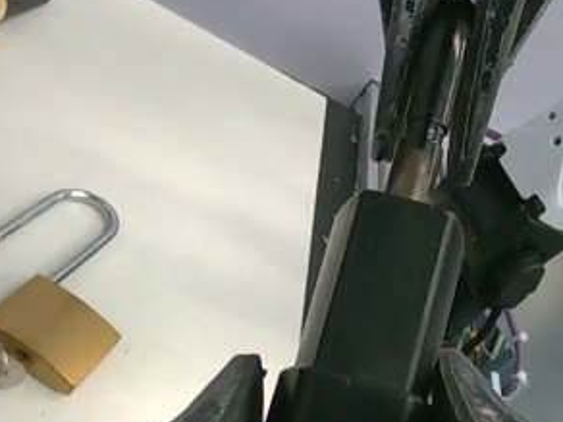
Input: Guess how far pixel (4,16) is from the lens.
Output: In this image, the depth of pixel (4,16) is roughly 21.7 in.
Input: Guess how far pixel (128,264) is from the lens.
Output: In this image, the depth of pixel (128,264) is roughly 18.4 in.
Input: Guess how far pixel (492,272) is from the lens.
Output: In this image, the depth of pixel (492,272) is roughly 18.3 in.
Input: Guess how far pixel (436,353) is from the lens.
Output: In this image, the depth of pixel (436,353) is roughly 5.1 in.
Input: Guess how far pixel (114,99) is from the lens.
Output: In this image, the depth of pixel (114,99) is roughly 22.4 in.
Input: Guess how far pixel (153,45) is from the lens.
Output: In this image, the depth of pixel (153,45) is roughly 25.2 in.
